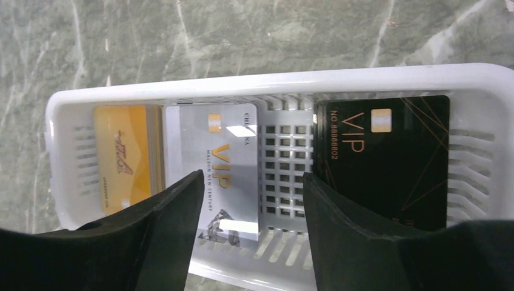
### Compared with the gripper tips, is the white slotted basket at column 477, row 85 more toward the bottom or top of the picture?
Top.

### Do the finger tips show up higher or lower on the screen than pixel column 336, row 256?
Higher.

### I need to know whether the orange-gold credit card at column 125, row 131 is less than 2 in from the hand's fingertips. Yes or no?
No.

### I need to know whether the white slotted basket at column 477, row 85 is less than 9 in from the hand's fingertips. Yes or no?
Yes.

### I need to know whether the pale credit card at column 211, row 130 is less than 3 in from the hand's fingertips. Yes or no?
Yes.

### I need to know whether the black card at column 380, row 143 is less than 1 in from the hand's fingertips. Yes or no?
No.

